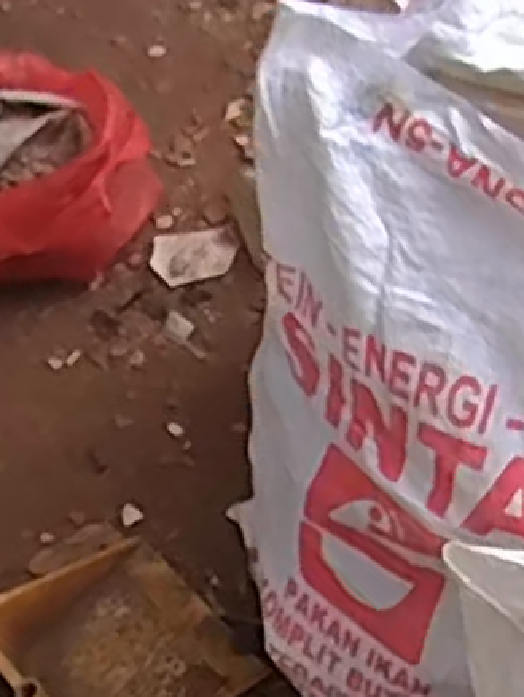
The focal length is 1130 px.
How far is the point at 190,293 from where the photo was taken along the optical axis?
1849 mm

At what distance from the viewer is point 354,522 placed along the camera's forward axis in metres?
0.98

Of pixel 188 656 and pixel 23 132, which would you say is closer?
pixel 188 656

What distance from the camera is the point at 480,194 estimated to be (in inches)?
31.77

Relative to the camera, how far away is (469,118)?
0.79m

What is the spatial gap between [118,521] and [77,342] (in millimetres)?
319

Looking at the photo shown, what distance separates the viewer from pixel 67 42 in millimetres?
2215

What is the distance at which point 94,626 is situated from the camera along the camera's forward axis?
155.3cm

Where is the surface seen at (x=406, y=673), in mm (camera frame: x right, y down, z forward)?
(135, 299, 1055)

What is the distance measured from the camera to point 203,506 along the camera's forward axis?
5.385 ft

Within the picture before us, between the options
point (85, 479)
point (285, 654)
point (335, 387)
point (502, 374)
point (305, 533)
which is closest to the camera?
point (502, 374)

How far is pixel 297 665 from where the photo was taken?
3.842 feet

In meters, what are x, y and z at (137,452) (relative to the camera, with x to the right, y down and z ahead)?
(-0.182, 0.153, 1.717)

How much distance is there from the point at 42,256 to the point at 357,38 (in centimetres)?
102.7

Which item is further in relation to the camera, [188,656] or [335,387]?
[188,656]

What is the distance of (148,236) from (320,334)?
1.03 meters

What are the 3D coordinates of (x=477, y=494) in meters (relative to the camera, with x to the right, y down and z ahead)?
(0.166, 0.112, 0.866)

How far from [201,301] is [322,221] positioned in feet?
3.26

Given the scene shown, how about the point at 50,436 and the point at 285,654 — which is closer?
the point at 285,654

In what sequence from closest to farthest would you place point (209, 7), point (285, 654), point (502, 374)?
point (502, 374) → point (285, 654) → point (209, 7)

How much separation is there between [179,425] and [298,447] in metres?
0.73

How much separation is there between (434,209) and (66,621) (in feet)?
3.10

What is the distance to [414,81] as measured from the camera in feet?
2.63
